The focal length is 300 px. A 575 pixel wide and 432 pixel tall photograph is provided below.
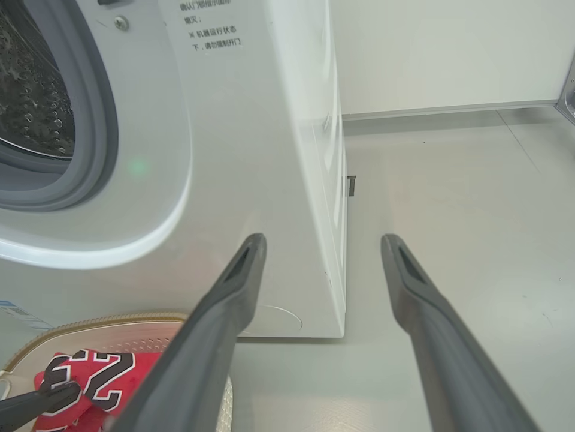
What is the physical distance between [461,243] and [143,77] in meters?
0.540

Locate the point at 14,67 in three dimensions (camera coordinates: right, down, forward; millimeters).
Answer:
(-429, -233, 470)

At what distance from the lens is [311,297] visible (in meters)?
0.339

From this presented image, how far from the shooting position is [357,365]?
403mm

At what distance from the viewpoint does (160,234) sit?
29.3 centimetres

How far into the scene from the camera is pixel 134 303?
39.9cm

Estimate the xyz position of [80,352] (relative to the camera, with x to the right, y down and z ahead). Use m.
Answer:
(-0.209, 0.138, 0.307)

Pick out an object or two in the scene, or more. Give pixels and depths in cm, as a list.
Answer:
- white panel (455,54): 65.9 cm
- washing machine (264,149): 20.1 cm

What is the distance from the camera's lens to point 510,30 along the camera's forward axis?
602 millimetres

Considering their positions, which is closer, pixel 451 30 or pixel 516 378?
pixel 516 378

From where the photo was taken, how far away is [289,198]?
0.754 ft

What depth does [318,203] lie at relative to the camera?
25.1cm

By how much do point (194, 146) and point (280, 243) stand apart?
4.47 inches

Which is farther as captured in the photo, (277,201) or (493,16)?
(493,16)

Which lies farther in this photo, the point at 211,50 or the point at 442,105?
the point at 442,105

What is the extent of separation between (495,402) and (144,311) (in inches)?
17.56

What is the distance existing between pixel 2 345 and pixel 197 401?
752 millimetres

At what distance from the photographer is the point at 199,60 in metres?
0.165
